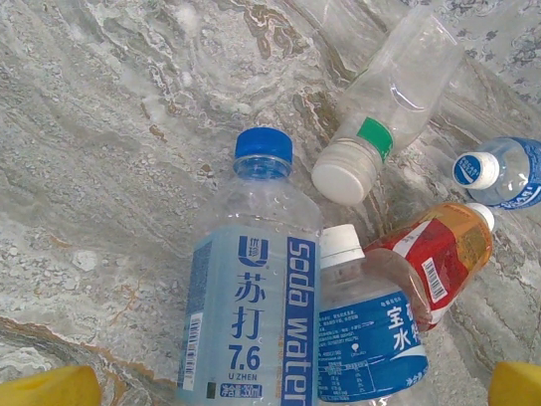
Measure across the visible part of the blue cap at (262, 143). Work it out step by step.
Actual size ≈ 3.0 cm
Endpoints: (236, 142), (291, 146)
Size in the image = √((291 − 236)² + (146 − 142)²) = 55 px
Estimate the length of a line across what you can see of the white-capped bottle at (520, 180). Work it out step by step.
Actual size ≈ 6.0 cm
Endpoints: (520, 138), (520, 208)
Size in the image = 208 − 138 = 70 px
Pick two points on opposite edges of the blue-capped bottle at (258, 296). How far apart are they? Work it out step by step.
Actual size ≈ 6.2 cm
Endpoints: (188, 295), (318, 298)
Size in the image = √((318 − 188)² + (298 − 295)²) = 130 px
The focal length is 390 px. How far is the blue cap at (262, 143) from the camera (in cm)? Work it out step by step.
Distance = focal length × actual size / size in the image = 390 × 3.0 / 55 = 21.3 cm
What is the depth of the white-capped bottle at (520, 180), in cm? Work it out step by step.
Distance = focal length × actual size / size in the image = 390 × 6.0 / 70 = 33.4 cm
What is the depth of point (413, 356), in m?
0.194
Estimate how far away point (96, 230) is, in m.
0.193
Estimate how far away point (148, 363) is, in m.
0.190
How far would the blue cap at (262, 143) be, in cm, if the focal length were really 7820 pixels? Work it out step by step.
Distance = focal length × actual size / size in the image = 7820 × 3.0 / 55 = 426.5 cm
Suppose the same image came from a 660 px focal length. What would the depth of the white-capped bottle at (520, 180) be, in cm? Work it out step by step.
Distance = focal length × actual size / size in the image = 660 × 6.0 / 70 = 56.6 cm
